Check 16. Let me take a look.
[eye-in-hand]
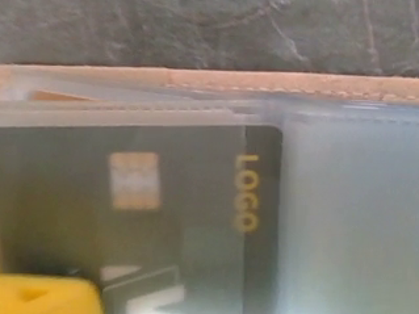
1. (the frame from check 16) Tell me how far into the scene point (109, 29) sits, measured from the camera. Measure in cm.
Roughly 11 centimeters.
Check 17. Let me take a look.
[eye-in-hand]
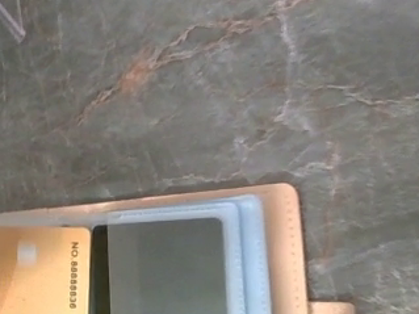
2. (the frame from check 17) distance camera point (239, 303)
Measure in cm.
Roughly 17 centimeters.
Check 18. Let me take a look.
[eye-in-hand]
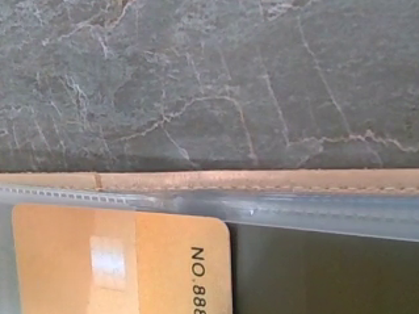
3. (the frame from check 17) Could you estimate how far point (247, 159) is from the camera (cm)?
Roughly 19 centimeters.
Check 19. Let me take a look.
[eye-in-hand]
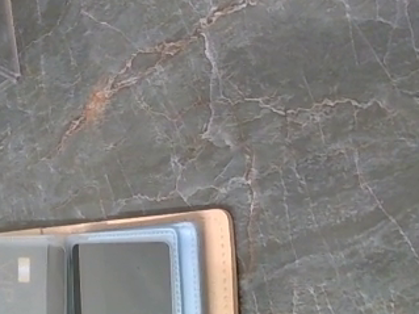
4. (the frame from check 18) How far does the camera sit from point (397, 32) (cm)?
Roughly 8 centimeters.
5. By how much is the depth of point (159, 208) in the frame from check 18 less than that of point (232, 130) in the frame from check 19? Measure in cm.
8 centimeters.
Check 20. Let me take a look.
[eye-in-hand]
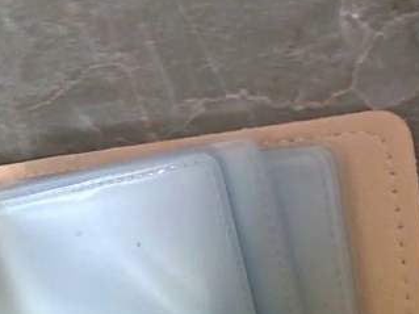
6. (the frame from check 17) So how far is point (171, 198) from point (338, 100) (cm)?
Roughly 7 centimeters.
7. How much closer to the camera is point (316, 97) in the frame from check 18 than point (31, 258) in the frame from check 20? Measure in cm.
3 centimeters.
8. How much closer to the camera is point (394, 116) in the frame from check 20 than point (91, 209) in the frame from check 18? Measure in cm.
3 centimeters.
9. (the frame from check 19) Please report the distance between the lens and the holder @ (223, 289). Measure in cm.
Roughly 18 centimeters.
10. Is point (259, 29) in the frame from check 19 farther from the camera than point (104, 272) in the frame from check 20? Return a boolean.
True
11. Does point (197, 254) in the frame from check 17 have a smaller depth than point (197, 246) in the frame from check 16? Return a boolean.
False
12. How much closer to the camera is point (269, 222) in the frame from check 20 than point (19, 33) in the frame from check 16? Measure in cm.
4 centimeters.
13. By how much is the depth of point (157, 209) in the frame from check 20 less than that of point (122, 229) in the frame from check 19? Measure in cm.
11 centimeters.
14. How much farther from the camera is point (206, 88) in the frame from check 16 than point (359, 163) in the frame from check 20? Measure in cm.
2 centimeters.
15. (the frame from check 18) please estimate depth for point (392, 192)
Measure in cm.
Roughly 8 centimeters.
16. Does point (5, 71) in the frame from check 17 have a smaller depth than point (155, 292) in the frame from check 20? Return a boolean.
False
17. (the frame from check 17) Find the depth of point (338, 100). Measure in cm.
Roughly 18 centimeters.
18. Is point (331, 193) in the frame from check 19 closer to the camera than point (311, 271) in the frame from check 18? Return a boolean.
False
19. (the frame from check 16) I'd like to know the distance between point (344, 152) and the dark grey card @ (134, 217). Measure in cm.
Roughly 4 centimeters.
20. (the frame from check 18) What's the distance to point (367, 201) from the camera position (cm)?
Roughly 8 centimeters.
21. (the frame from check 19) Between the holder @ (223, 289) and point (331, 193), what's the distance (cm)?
Roughly 5 centimeters.
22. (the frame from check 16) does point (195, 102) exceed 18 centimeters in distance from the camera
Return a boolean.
False
